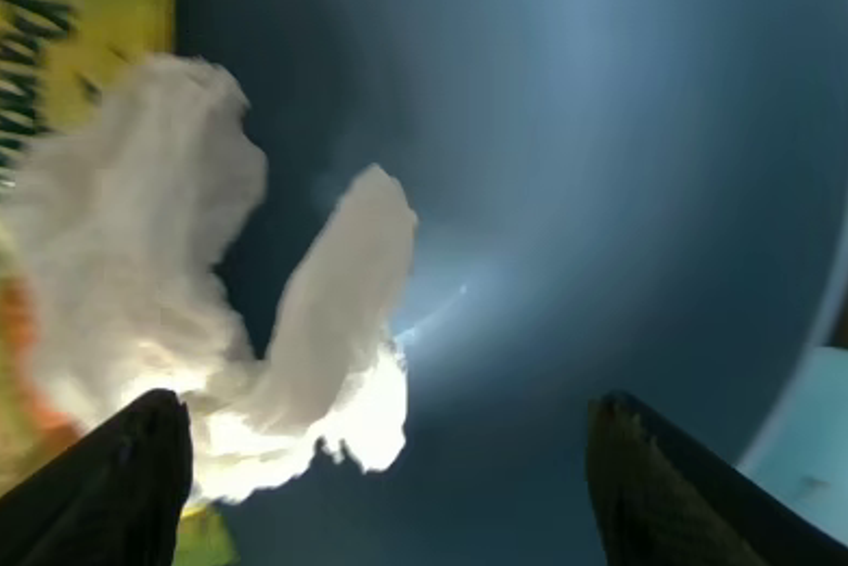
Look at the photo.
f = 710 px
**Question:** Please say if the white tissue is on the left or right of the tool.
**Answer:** Looks like left.

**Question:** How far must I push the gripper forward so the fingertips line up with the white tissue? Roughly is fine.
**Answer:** About 0.04 m.

